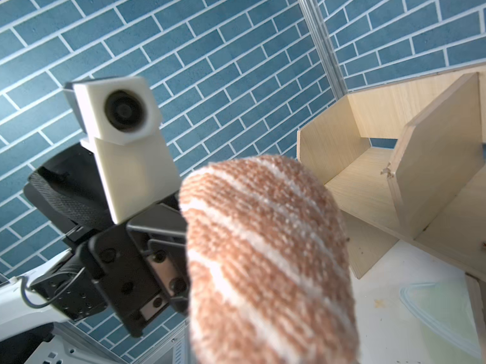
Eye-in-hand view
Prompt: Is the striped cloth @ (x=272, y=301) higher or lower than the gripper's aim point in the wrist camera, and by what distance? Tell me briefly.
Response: Should be 1.3 in up.

